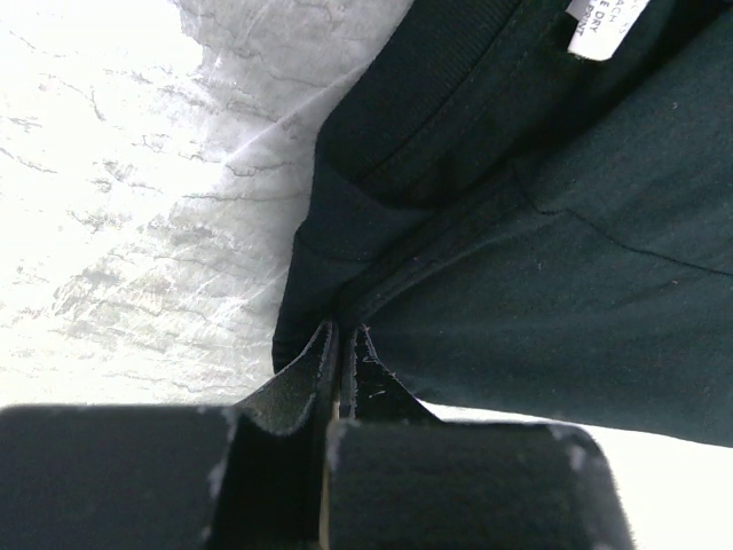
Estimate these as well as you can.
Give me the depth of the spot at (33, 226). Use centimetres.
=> About 11.4 centimetres.
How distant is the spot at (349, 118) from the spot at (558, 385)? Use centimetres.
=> Estimated: 15.7 centimetres.
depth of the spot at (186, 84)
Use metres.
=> The spot at (186, 84) sits about 0.096 metres away.
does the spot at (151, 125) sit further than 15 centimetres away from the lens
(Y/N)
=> N
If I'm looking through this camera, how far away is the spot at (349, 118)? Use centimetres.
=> 10.4 centimetres from the camera.
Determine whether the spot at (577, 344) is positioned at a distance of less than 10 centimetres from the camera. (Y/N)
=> N
